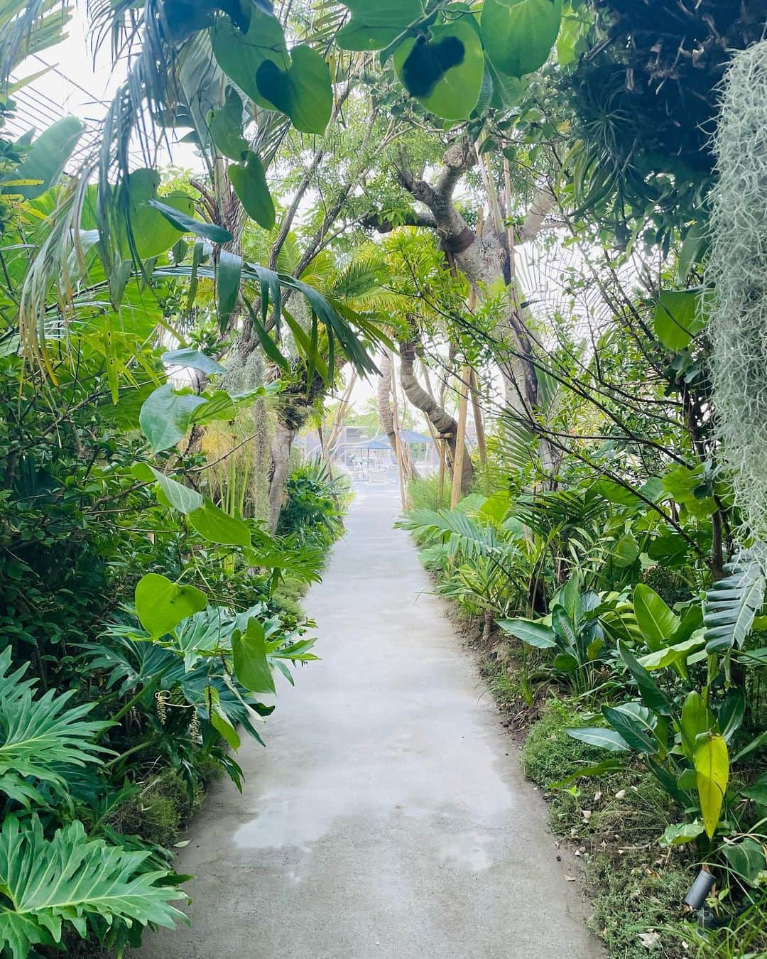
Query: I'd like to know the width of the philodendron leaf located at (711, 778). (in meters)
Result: 0.125 m
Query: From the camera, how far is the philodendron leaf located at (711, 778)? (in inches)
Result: 121.4 in
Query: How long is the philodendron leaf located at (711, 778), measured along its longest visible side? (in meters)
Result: 0.414 m
